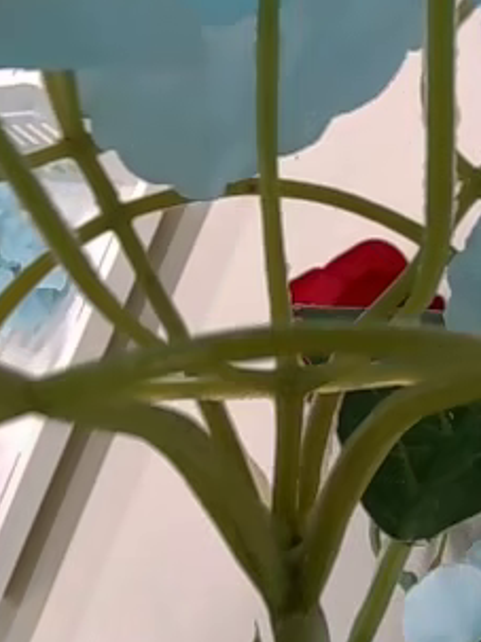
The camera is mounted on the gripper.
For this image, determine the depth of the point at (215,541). 433 mm
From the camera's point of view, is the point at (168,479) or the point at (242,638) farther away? The point at (168,479)
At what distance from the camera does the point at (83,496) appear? 540 mm
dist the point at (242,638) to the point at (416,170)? 250 mm
